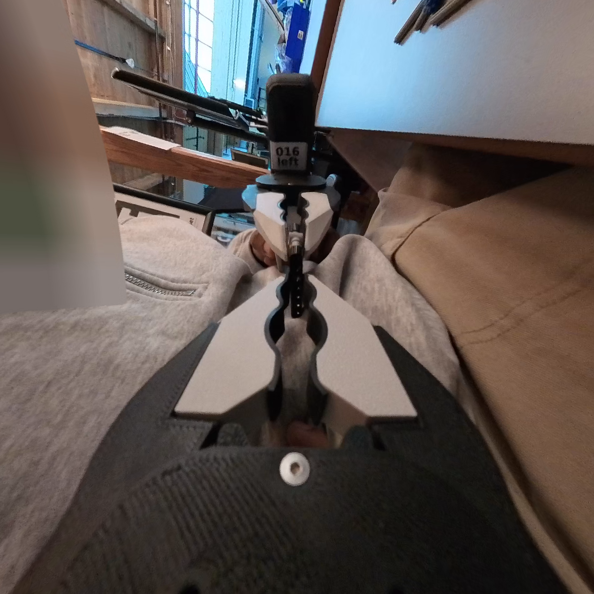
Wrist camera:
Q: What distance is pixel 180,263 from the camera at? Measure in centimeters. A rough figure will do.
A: Close to 20 cm.
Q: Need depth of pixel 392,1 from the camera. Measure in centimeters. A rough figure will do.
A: About 23 cm from the camera.
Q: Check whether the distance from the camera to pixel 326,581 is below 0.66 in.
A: no
